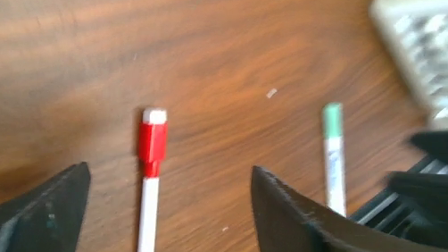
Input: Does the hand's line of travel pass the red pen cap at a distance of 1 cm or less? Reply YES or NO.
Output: NO.
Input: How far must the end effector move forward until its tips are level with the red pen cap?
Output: Approx. 5.1 cm.
